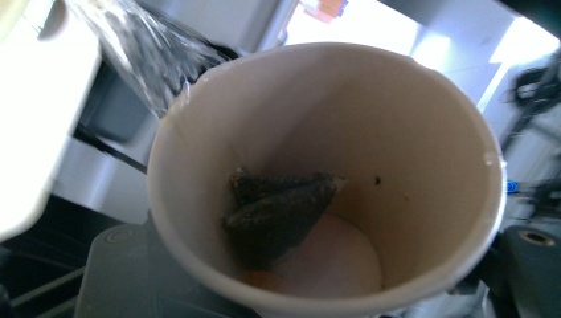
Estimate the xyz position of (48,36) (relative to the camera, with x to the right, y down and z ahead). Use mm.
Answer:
(-224, -118, 276)

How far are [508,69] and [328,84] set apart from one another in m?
1.910

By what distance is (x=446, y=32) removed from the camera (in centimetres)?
148.6

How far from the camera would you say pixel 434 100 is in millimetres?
84

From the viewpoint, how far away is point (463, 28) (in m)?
1.483

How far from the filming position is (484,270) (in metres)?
0.070

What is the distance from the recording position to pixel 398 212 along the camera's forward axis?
114 millimetres

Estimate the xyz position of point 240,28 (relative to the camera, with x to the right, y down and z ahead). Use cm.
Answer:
(-19.5, -63.6, 140.4)

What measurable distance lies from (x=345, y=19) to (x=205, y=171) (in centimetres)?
155.7

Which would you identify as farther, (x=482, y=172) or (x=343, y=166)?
(x=343, y=166)

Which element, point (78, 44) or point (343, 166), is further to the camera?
point (78, 44)

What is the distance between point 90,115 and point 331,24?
1.146m

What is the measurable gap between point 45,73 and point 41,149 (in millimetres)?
95

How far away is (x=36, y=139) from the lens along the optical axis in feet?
1.047

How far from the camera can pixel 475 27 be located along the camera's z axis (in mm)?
1480

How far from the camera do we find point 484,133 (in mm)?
70

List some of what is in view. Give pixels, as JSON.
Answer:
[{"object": "cup", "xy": [324, 179]}]

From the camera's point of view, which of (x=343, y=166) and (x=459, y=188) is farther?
(x=343, y=166)
